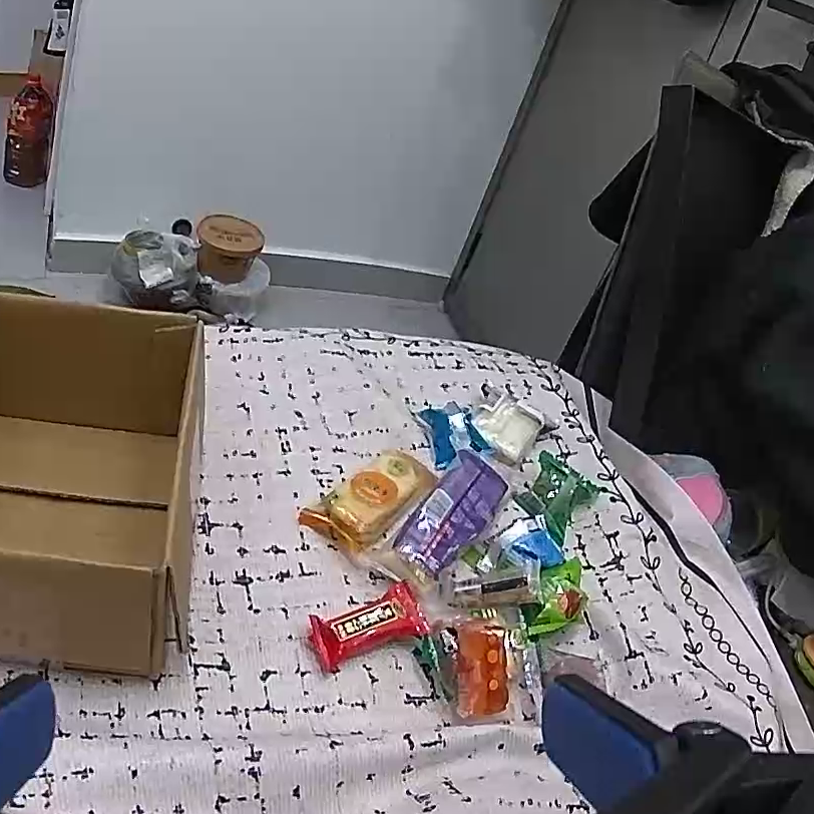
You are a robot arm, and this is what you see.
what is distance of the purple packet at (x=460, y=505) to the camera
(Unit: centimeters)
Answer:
50.3cm
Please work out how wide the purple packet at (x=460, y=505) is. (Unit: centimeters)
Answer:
4.3cm
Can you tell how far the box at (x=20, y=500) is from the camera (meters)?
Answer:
0.461m
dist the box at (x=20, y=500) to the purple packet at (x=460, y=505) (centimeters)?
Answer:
29.3cm
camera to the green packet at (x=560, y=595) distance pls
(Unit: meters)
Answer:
0.465m
